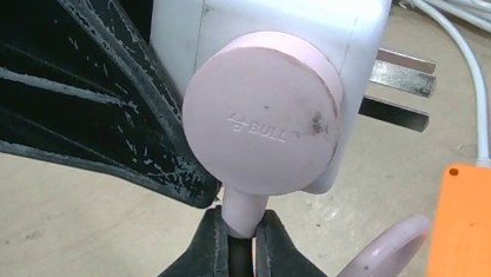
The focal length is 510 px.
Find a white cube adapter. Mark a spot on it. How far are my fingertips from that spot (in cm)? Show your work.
Where the fingertips would meet: pixel (244, 212), depth ≈ 14.8 cm
White cube adapter: pixel (271, 5), depth ≈ 11.2 cm
Ahead = object depth - fingertip depth = 11.2 - 14.8 = -3.6 cm
Right of the fingertips ≈ 0.6 cm
Down from the fingertips ≈ -5.2 cm
Distance = sqrt(ahead^2 + right^2 + down^2) = sqrt((-3.6)^2 + 0.6^2 + (-5.2)^2) = 6.4 cm
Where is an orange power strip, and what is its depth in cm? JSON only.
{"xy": [478, 229], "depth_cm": 29.9}
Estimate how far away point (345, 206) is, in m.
0.360
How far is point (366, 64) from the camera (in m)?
0.115
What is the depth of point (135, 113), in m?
0.131
